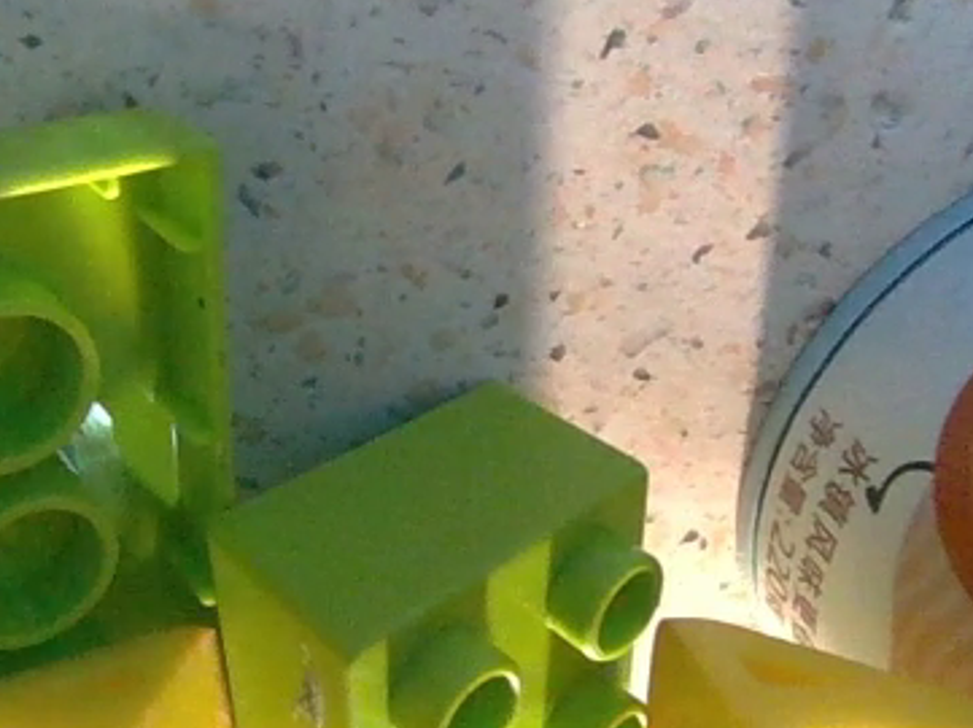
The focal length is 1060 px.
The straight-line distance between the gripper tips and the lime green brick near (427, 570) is 2.2 centimeters.
